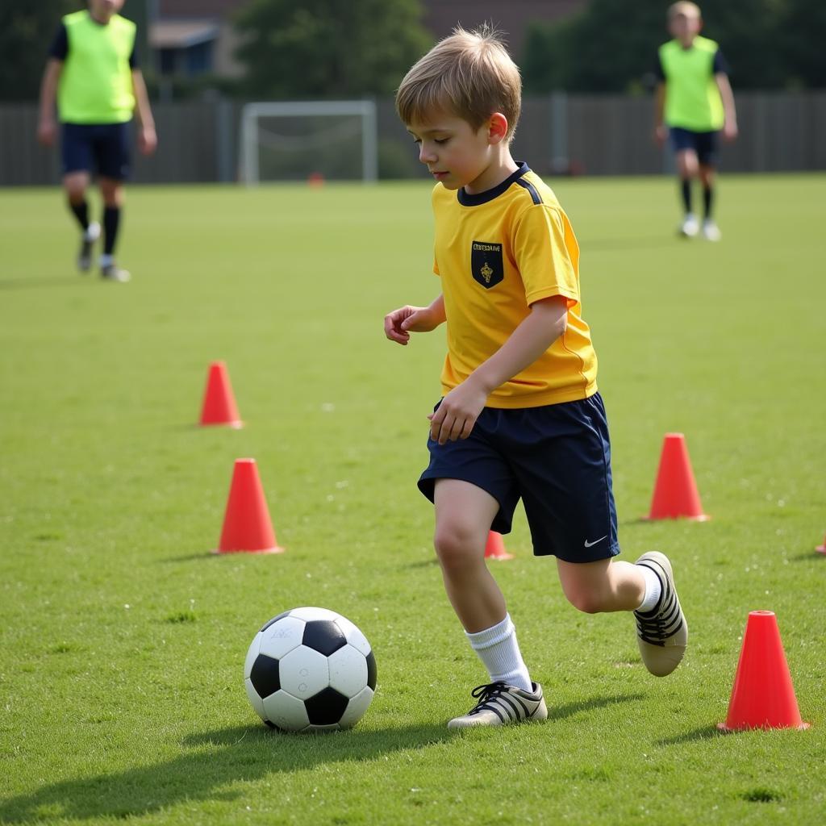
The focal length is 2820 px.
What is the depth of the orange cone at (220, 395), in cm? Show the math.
Edge pixels: (222, 362), (219, 426)
Real size ≈ 37.2 cm
Size in pixels = √((222 - 219)² + (426 - 362)²) = 64 px
Depth = focal length · real size / size in pixels = 2820 · 37.2 / 64 = 1639.1 cm
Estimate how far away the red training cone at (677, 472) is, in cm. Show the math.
Edge pixels: (678, 433), (677, 519)
Real size ≈ 36.0 cm
Size in pixels = √((678 - 677)² + (519 - 433)²) = 86 px
Depth = focal length · real size / size in pixels = 2820 · 36.0 / 86 = 1180.5 cm
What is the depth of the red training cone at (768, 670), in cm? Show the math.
Edge pixels: (762, 610), (762, 730)
Real size ≈ 30.4 cm
Size in pixels = 730 - 610 = 120 px
Depth = focal length · real size / size in pixels = 2820 · 30.4 / 120 = 714.4 cm
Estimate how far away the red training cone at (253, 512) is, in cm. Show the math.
Edge pixels: (247, 458), (249, 553)
Real size ≈ 37.7 cm
Size in pixels = √((249 - 247)² + (553 - 458)²) = 95 px
Depth = focal length · real size / size in pixels = 2820 · 37.7 / 95 = 1119.1 cm
